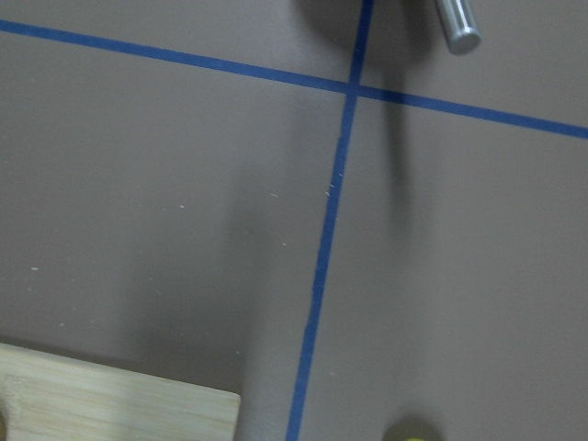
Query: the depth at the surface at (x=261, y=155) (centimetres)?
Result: 36.5 cm or so.
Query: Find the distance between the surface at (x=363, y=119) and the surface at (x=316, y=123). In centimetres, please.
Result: Roughly 4.1 cm in a straight line.
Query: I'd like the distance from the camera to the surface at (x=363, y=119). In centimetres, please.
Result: The surface at (x=363, y=119) sits about 36.9 cm away.
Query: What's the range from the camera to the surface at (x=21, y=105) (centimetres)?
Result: I'd say 36.8 cm.
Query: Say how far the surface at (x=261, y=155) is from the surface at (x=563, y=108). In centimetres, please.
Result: About 26.8 cm.
